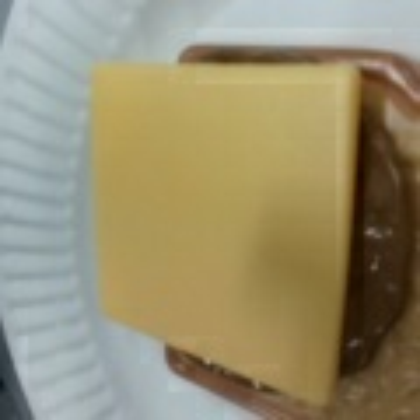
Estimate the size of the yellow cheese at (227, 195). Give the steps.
Physical span ≈ 6.1 cm
Edge pixels: (227, 68), (227, 365)
Apparent span = 365 - 68 = 297 px
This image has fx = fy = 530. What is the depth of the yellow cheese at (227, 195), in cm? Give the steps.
Depth = focal length · physical span / apparent span = 530 · 6.1 / 297 = 10.9 cm
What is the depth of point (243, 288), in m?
0.107
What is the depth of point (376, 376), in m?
0.106
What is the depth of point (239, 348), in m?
0.111
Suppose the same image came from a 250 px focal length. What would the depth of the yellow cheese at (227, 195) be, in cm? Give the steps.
Depth = focal length · physical span / apparent span = 250 · 6.1 / 297 = 5.1 cm
